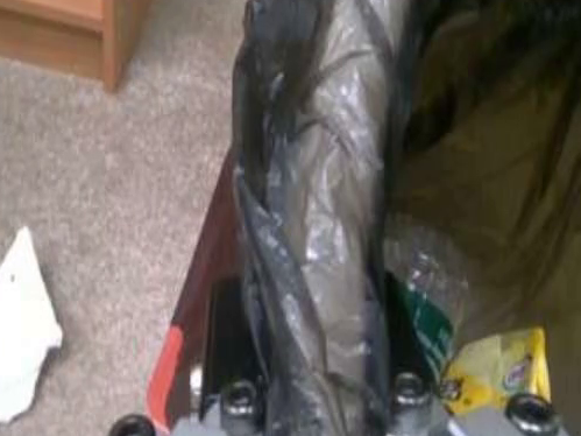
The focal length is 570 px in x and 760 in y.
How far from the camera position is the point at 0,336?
1.404 feet

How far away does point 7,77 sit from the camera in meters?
0.63

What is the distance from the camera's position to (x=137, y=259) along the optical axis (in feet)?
1.75

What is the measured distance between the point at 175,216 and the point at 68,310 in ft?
0.43

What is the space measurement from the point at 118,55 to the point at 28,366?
309mm

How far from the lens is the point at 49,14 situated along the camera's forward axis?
2.004 ft

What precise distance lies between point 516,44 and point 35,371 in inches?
15.08

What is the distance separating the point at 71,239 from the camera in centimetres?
53.1

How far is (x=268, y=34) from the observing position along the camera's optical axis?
0.507 ft

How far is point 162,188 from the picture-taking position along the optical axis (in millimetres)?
588

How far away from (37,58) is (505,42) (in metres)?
0.57

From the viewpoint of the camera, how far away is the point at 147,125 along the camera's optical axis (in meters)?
0.63

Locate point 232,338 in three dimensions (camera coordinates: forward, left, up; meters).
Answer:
(0.120, 0.012, -0.019)

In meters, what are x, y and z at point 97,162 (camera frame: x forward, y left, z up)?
(0.591, 0.204, 0.044)

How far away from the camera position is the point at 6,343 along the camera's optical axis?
1.402 feet

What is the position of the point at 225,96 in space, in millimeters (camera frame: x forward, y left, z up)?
(676, 78, 107)
